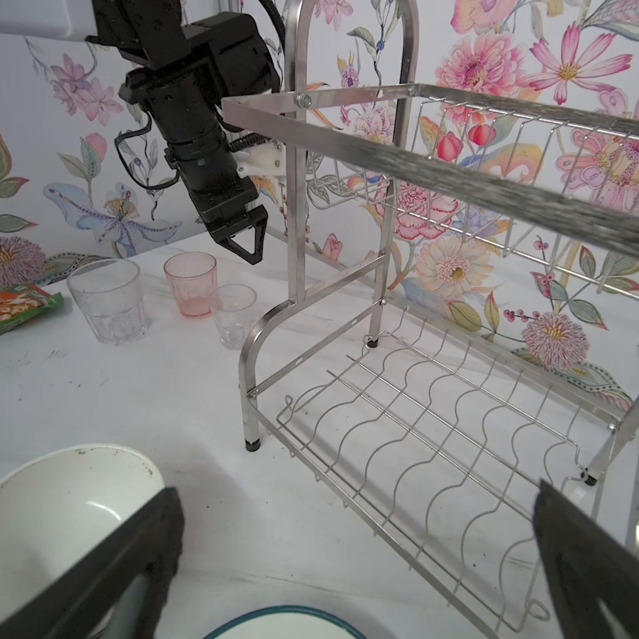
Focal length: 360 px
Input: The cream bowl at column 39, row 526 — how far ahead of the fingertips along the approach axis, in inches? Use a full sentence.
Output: For the fingertips to be even with the cream bowl at column 39, row 526, the arm must advance 4.1in.
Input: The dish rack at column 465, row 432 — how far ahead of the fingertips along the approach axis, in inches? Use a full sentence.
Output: For the fingertips to be even with the dish rack at column 465, row 432, the arm must advance 10.6in.
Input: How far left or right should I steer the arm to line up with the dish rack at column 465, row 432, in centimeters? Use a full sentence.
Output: The left-right offset of the dish rack at column 465, row 432 with respect to the end effector is 14.3cm right.
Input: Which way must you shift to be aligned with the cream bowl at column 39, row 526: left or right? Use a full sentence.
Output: In this image, the cream bowl at column 39, row 526 sits on the gripper's left.
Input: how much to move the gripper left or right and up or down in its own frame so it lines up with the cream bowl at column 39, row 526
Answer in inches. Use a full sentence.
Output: The sideways and vertical offset from the gripper's axis to the cream bowl at column 39, row 526 is 9.0in left and 6.6in down.
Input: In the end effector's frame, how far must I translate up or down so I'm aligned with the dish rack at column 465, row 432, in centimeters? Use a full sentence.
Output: The gripper's vertical error to the dish rack at column 465, row 432, expressed in its own frame, is 24.9cm down.
